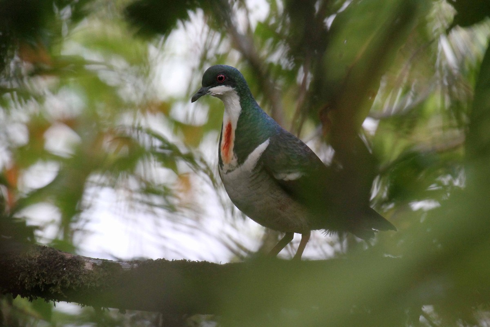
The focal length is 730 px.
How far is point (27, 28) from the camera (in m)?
0.559
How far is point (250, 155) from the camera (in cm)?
83.4
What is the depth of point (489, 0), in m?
0.454
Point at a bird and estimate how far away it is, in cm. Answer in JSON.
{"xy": [279, 170], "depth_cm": 81.4}
